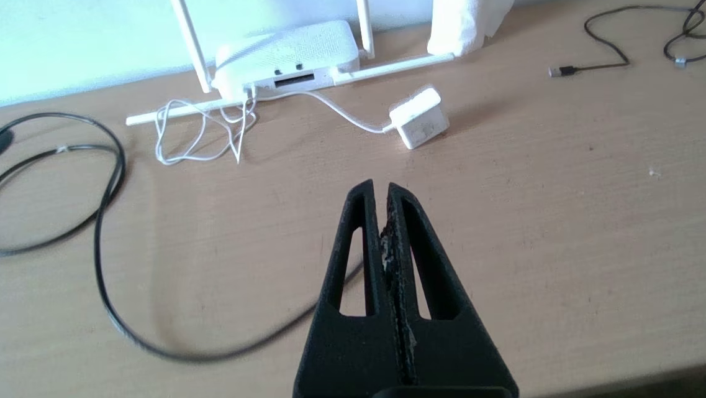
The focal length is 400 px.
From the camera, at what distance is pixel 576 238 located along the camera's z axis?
0.386 meters

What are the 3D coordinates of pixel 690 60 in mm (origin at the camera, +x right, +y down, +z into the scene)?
(450, -184, 548)

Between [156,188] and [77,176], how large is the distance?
0.392 feet

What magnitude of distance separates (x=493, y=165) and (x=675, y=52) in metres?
0.344

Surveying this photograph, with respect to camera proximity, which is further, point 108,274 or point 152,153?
point 152,153

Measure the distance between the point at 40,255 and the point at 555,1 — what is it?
0.832 meters

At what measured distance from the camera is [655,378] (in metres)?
0.303

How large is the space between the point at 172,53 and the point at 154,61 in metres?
0.035

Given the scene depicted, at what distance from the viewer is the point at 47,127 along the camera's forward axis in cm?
59.8

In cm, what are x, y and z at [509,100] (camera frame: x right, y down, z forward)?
(20.3, -12.7, 53.1)

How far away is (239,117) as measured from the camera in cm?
56.4

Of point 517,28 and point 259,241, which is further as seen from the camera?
point 517,28

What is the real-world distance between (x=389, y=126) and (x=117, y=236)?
34.3 cm

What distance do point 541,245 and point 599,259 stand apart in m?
0.050

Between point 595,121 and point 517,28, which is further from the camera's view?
point 517,28

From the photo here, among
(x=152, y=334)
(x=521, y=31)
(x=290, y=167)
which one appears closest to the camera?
(x=152, y=334)

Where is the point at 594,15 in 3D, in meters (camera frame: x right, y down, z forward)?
(0.382, -0.290, 0.651)

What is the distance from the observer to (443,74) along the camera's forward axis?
58.4 cm

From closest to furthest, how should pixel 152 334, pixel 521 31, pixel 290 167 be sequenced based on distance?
pixel 152 334 < pixel 290 167 < pixel 521 31

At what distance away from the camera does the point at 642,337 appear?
1.044ft

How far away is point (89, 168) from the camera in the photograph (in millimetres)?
522

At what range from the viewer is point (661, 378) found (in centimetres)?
30.3

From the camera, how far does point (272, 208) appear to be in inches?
17.70
